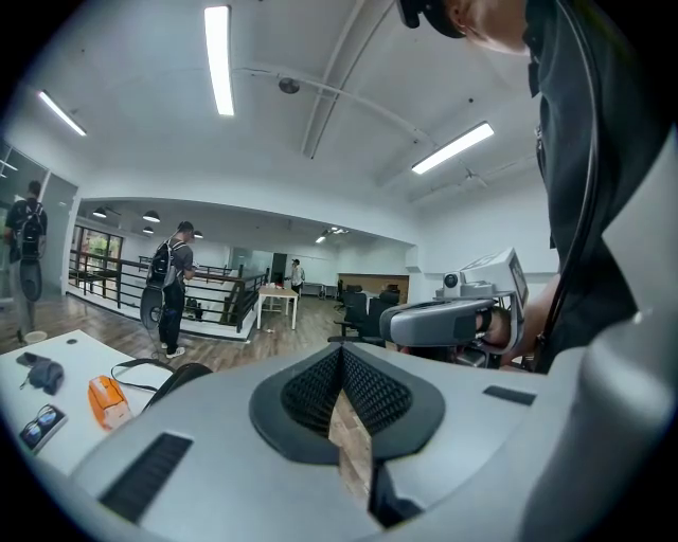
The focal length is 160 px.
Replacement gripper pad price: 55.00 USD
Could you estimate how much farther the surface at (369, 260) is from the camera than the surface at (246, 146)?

3.35 m

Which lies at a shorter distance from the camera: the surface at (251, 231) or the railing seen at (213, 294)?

the railing seen at (213, 294)

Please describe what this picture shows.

A wide-angle view from a gripper shows a bright indoor space with white tables, office chairs, a dark railing and several people, one of whom stands close by at the right edge.

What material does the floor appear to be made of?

Wood or wood-look planks

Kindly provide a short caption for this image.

Gripper's view of a bright office space

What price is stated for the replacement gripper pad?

55.00 USD

